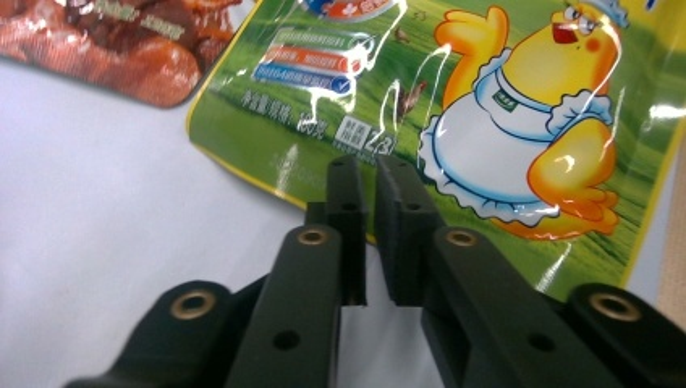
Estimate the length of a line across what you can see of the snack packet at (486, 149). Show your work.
True size ≈ 15.9 cm
Endpoints: (203, 149), (673, 149)
Size in the image = 673 - 203 = 470 px
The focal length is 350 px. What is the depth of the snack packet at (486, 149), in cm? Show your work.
Distance from the camera = focal length × true size / size in the image = 350 × 15.9 / 470 = 11.8 cm
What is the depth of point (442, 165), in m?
0.103
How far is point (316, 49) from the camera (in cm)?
12.2
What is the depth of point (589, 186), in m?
0.106
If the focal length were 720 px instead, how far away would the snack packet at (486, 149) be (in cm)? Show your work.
Distance from the camera = focal length × true size / size in the image = 720 × 15.9 / 470 = 24.4 cm
